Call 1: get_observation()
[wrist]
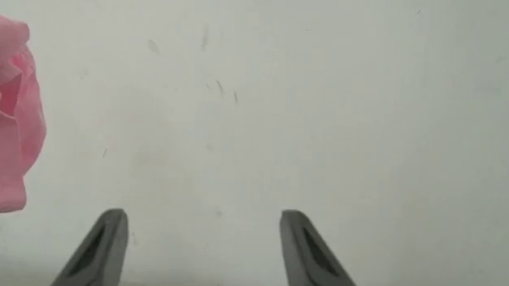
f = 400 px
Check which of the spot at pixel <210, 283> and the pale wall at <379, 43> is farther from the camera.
the spot at pixel <210, 283>
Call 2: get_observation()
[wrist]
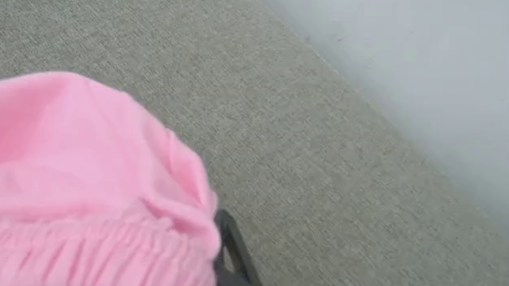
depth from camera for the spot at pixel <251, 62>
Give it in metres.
0.28 m
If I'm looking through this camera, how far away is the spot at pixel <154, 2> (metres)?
0.28 m
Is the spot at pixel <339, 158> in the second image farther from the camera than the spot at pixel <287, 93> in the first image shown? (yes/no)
no
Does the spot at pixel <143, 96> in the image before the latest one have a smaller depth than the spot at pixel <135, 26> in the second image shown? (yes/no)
no
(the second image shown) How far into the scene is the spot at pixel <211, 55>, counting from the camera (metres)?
0.27 m
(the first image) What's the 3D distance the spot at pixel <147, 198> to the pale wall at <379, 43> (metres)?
0.33 m
